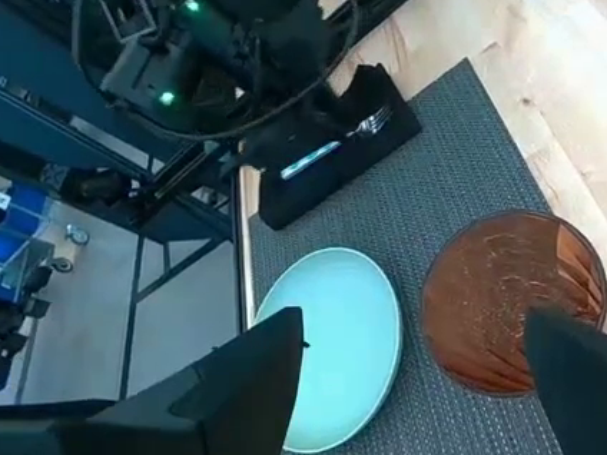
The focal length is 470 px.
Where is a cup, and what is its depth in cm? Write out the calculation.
Position in the image: (513, 301)
Endpoints: (438, 363), (579, 233)
Size in the image = sqrt((579 - 438)**2 + (363 - 233)**2) = 192 px
True size ~ 8.7 cm
Distance from the camera = focal length * true size / size in the image = 470 * 8.7 / 192 = 21.3 cm
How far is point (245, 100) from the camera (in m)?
0.45
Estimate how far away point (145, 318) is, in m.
2.53
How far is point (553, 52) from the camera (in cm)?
44.7
